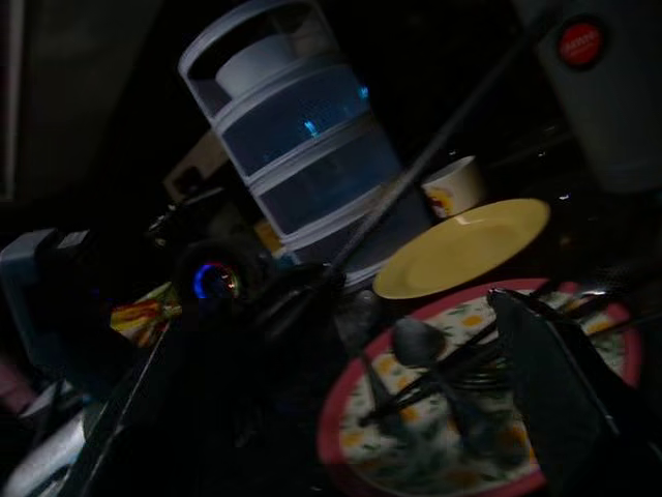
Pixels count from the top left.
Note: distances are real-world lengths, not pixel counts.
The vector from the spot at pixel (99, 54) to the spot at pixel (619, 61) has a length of 34 inches.
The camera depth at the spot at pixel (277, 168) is 22 inches.
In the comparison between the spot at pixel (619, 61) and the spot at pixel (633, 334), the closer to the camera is the spot at pixel (633, 334).
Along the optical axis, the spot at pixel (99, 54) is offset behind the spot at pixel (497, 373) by 21 inches.
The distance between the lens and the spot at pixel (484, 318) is 13 inches.
